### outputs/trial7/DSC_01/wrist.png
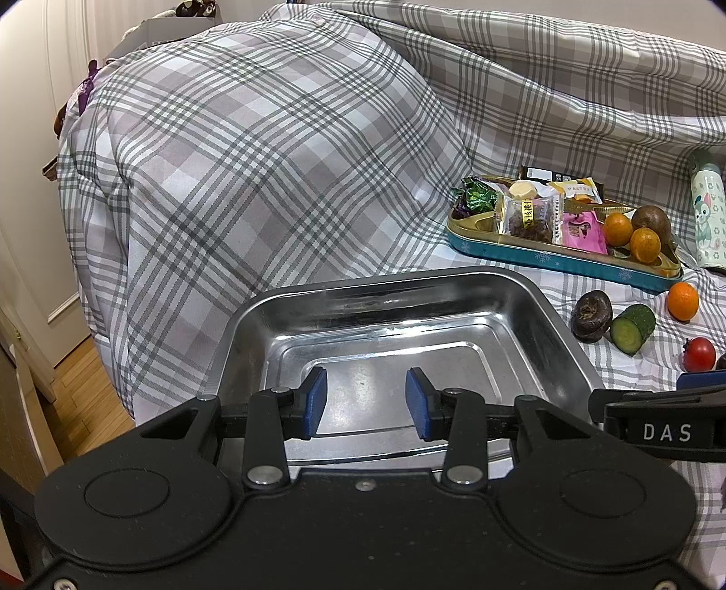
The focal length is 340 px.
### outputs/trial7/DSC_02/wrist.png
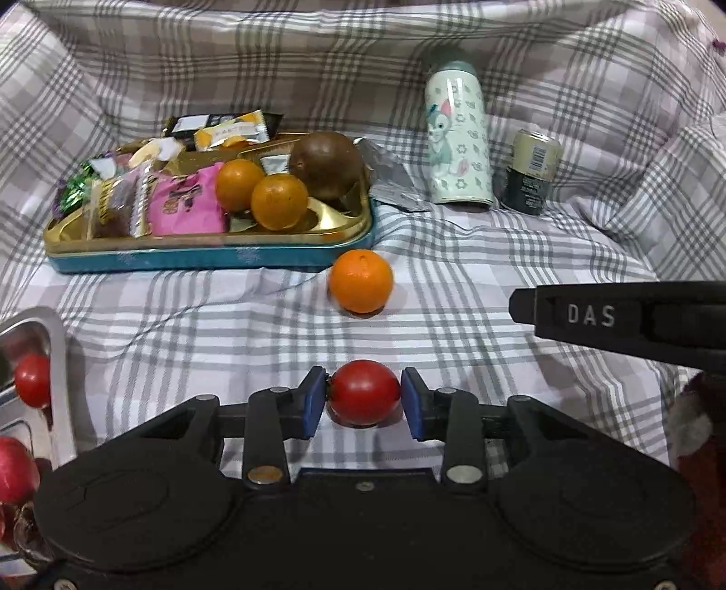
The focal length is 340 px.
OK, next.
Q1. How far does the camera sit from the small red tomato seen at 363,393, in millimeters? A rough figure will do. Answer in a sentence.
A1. It's roughly 139 mm from the lens.

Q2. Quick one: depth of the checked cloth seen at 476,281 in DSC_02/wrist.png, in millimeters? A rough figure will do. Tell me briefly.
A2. Somewhere near 254 mm.

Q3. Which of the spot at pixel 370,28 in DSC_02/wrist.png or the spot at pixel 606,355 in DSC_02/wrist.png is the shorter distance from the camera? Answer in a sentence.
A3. The spot at pixel 606,355 in DSC_02/wrist.png is the nearer one.

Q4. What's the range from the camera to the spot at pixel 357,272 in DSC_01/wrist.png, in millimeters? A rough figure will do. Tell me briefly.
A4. Maybe 345 mm.

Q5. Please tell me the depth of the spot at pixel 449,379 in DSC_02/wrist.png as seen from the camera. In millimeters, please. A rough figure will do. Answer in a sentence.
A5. That's 190 mm.

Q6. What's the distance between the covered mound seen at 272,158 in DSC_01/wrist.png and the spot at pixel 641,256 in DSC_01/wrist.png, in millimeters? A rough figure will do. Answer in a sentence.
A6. The distance is about 379 mm.

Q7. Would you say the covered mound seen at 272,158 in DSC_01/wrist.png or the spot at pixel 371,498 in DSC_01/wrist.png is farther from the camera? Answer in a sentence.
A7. The more distant is the covered mound seen at 272,158 in DSC_01/wrist.png.

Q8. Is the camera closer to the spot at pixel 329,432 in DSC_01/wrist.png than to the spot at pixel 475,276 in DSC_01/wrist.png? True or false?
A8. true

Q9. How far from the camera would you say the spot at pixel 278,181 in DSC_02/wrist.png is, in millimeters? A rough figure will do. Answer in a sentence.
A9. It's roughly 200 mm from the lens.

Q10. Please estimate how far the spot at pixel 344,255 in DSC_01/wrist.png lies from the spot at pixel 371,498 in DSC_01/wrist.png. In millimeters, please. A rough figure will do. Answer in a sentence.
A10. They're about 296 mm apart.

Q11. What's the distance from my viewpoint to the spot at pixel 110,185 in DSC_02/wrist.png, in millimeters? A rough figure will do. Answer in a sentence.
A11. I'd estimate 192 mm.

